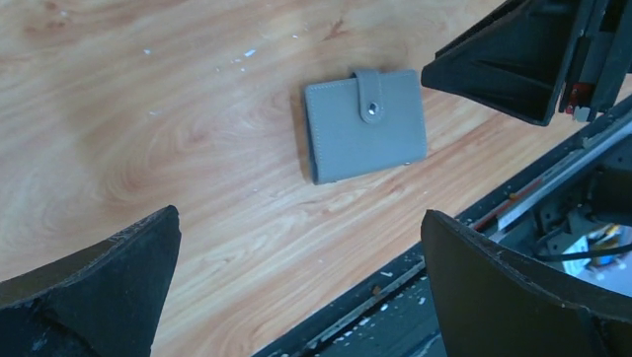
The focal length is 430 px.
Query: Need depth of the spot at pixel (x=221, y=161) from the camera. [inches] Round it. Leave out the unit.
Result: 12
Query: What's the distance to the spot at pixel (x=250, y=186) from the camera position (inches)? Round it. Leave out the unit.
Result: 12
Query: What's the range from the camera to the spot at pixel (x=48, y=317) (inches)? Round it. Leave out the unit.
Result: 3
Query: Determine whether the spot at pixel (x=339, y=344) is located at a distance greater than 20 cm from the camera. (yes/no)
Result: Yes.
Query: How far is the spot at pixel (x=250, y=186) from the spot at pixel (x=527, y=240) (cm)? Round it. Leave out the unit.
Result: 32
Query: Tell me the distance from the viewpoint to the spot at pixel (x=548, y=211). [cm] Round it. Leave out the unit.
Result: 47
